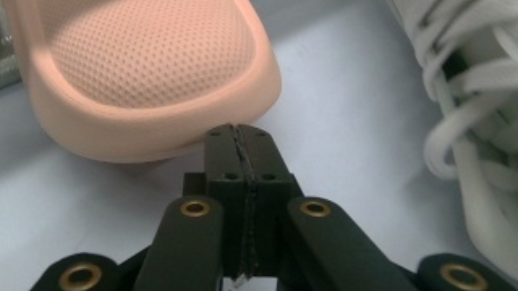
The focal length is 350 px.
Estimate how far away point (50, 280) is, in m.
0.059
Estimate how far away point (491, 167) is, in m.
0.122
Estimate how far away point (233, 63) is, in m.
0.120
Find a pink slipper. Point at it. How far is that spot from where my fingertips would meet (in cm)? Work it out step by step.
Where the fingertips would meet: pixel (243, 166), depth ≈ 11.2 cm
Pink slipper: pixel (144, 55), depth ≈ 11.4 cm
Forward = object depth − fingertip depth = 11.4 − 11.2 = 0.2 cm
Right of the fingertips ≈ -3.2 cm
Down from the fingertips ≈ -3.6 cm
Total distance = √(forward² + right² + down²) = √(0.2² + (-3.2)² + (-3.6)²) = 4.8 cm
